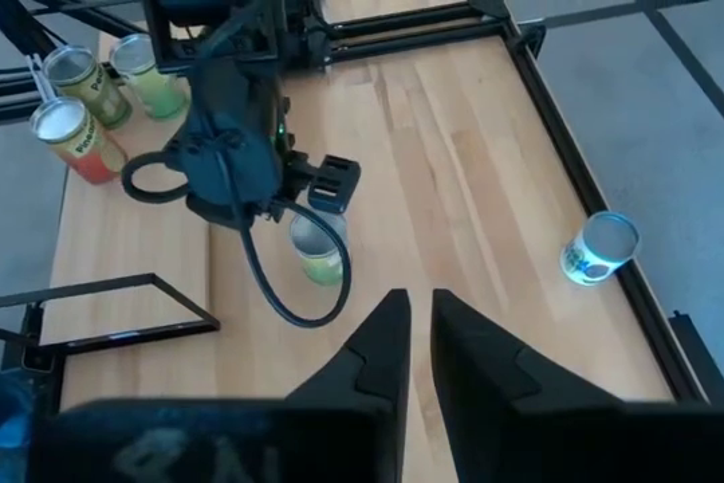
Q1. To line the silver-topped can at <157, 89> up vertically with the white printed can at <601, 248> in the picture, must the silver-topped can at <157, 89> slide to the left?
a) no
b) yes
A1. a) no

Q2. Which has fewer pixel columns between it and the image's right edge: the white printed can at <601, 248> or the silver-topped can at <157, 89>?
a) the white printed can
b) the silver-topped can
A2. a) the white printed can

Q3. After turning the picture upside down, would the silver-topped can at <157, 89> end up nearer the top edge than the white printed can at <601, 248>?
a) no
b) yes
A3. a) no

